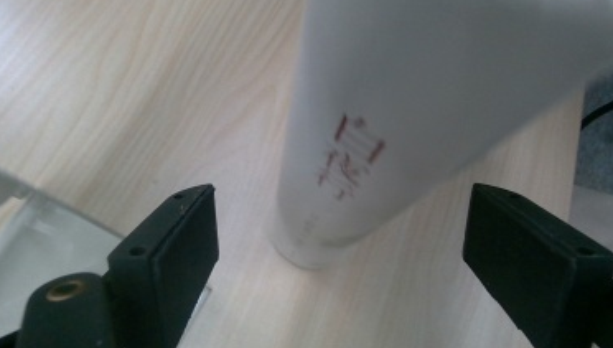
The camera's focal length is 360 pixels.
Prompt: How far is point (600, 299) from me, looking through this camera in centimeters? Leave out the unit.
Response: 6.4

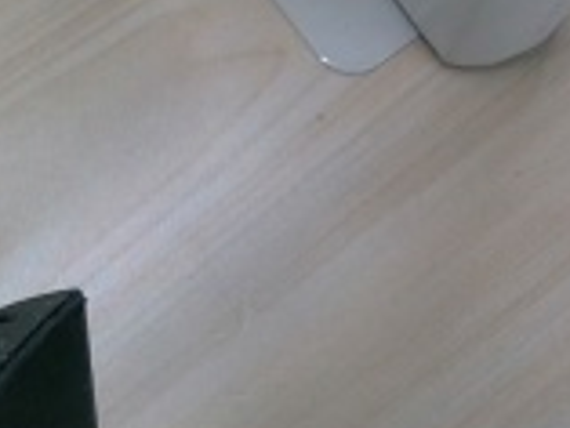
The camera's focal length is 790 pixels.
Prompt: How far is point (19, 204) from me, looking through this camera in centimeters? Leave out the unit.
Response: 19.1

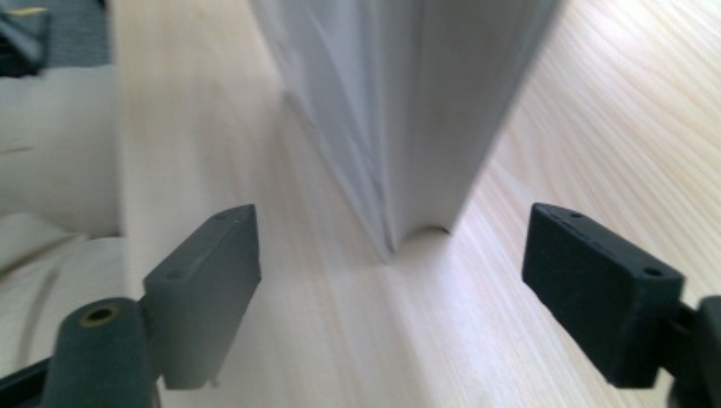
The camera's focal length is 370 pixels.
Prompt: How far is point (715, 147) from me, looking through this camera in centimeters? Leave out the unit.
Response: 23.0

